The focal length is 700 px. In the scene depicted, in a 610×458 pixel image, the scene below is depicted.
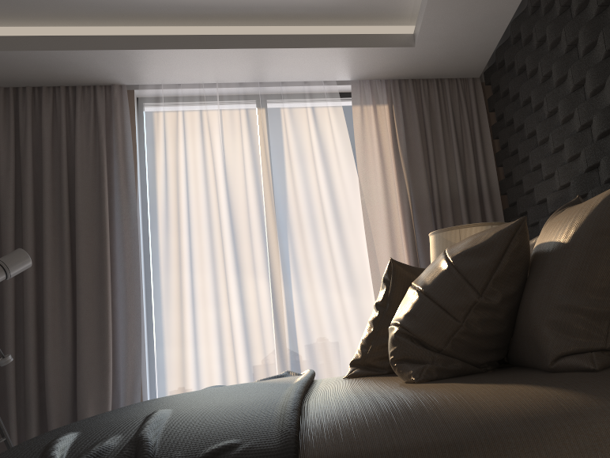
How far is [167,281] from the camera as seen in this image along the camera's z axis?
4.44 m

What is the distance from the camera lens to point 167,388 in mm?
4342

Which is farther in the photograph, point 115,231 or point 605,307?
point 115,231

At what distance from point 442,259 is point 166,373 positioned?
9.25 feet

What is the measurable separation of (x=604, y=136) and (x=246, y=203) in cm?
239

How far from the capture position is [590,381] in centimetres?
139

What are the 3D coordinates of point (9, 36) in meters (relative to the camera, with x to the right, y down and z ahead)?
(-1.64, -1.07, 4.02)

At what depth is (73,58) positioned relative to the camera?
4.16 meters

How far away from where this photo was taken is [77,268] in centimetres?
430

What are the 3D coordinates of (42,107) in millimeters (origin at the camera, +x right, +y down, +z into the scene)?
(-1628, -758, 4499)

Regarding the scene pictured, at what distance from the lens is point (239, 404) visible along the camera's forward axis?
1559 mm

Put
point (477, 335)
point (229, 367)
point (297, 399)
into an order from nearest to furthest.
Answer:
point (297, 399) < point (477, 335) < point (229, 367)

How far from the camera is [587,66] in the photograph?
3002 mm

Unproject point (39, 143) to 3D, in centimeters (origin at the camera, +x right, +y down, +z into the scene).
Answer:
(-165, -54, 452)

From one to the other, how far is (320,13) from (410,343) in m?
2.82

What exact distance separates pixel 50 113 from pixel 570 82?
10.3 feet

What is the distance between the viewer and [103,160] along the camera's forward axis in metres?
4.46

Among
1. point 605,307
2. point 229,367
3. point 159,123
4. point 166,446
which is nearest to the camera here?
point 166,446

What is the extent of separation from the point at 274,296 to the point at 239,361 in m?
0.46

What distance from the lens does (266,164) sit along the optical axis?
464 cm

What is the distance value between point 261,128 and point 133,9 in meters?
1.12

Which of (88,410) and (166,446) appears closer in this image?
(166,446)

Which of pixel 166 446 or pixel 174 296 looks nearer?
pixel 166 446
